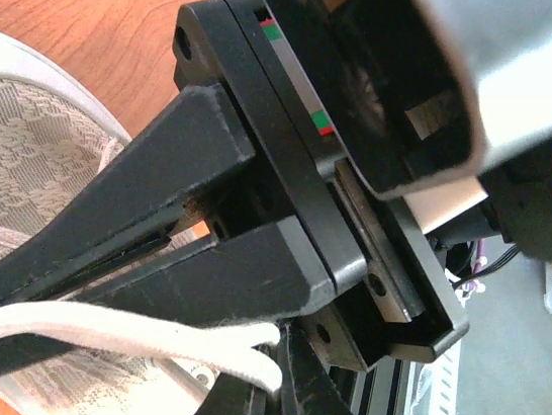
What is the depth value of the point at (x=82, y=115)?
14.5 centimeters

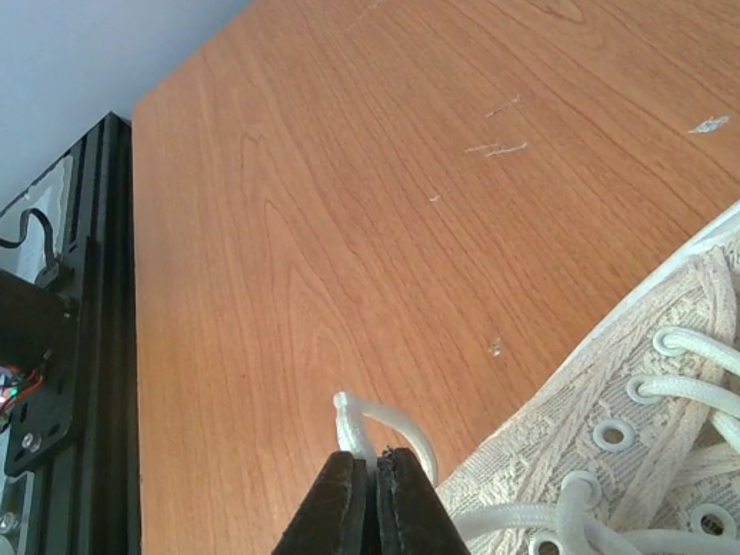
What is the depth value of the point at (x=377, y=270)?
28.1 centimeters

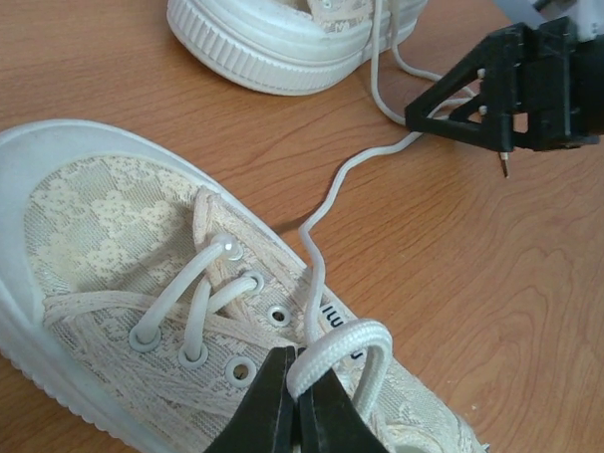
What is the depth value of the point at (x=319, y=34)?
24.0 centimeters

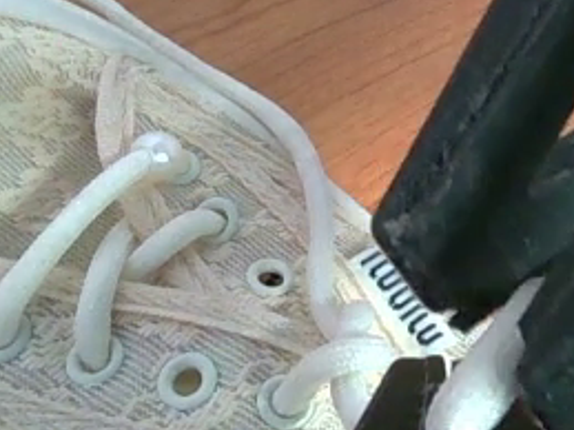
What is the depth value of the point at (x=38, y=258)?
14.8 centimeters

